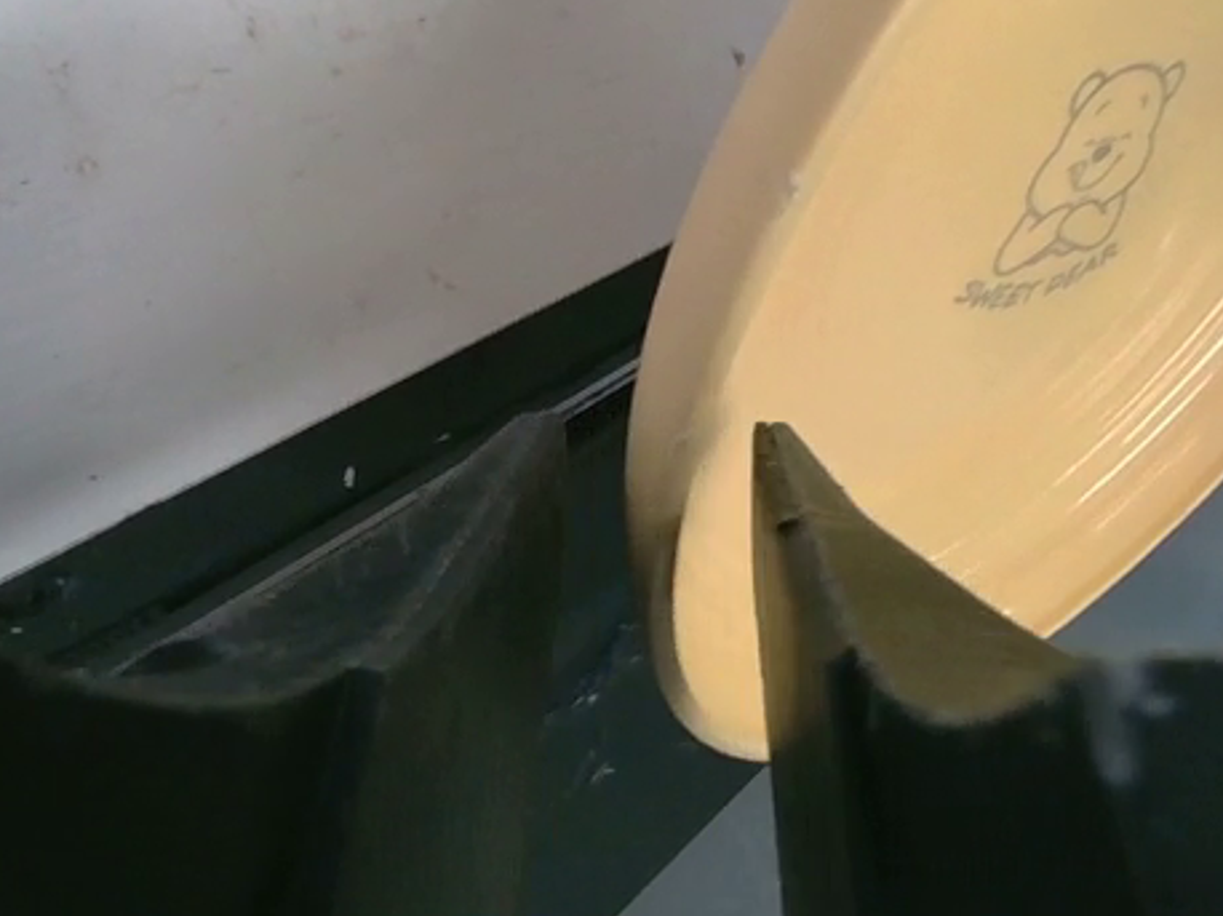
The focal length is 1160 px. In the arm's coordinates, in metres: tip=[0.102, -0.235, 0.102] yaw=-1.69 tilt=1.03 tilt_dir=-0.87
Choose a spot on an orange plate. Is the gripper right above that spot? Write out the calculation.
Orange plate: at (1029, 265)
Spot straight below the gripper: (281, 327)
Offset right in the image ≈ 0.073 m
Offset up in the image ≈ 0.016 m
Image right, in the arm's axes = (cos(yaw), sin(yaw)) = (cos(-1.69), sin(-1.69)) = (-0.119, -0.993)
Image up, in the arm's axes = (-sin(yaw), cos(yaw)) = (0.993, -0.119)
Move = offset right × image right + offset up × image up = 0.073 × (-0.119, -0.993) + 0.016 × (0.993, -0.119) = (0.007, -0.074) m
Target = tip + move = (0.102, -0.235) + (0.007, -0.074) = (0.109, -0.309) m
Distance to move = √(0.007² + (-0.074)²) = 0.074 m
Lined up (within 0.02 m)? 0.074 ≥ 0.02, so no
